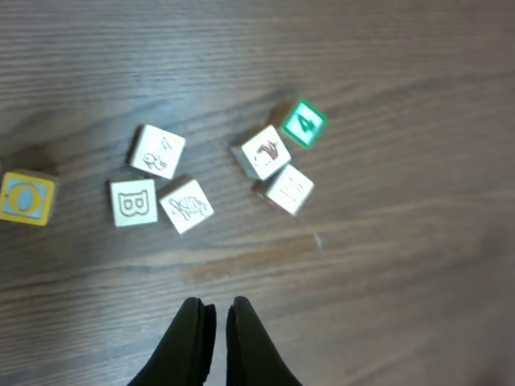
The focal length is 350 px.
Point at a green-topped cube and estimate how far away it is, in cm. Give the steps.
Location: (306, 119)
Edge pixels: (294, 139), (315, 107)
Span in pixels = sqrt((315 - 294)^2 + (139 - 107)^2) = 38 px
Actual span: about 2.9 cm
Depth = focal length * actual span / span in pixels = 350 * 2.9 / 38 = 26.7 cm
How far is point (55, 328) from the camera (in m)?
0.27
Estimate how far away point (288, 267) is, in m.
0.32
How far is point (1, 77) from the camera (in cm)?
23.2
